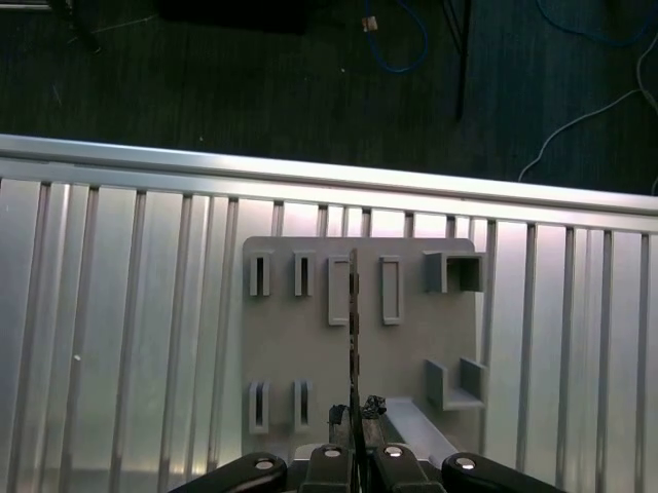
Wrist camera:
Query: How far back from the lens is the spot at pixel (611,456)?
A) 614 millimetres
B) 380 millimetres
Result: B)
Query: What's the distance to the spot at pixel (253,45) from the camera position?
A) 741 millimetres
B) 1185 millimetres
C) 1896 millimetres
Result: B)
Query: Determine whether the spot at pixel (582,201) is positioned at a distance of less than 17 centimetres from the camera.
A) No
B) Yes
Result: A)
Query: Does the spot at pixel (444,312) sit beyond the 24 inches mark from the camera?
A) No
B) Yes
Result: A)
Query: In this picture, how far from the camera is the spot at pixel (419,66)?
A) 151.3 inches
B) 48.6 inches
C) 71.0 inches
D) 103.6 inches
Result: B)
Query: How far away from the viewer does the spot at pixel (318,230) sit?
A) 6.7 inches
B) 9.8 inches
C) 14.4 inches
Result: C)
